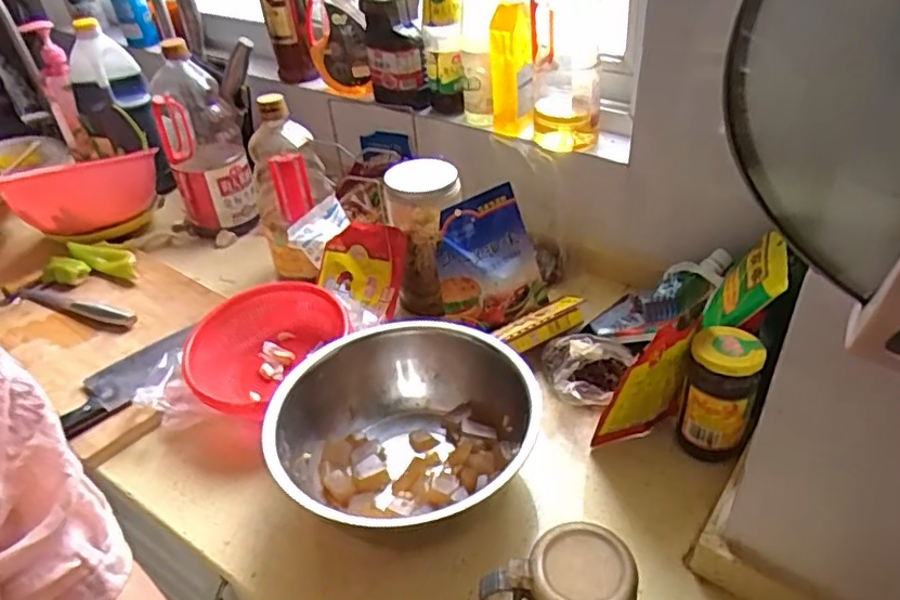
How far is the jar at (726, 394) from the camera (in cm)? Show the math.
Edge pixels: (734, 326), (702, 460)
Actual span ≈ 13.6 cm
Apparent span = √((734 - 702)² + (460 - 326)²) = 138 px
Focal length ≈ 650 px
Depth = focal length × actual span / apparent span = 650 × 13.6 / 138 = 64.1 cm
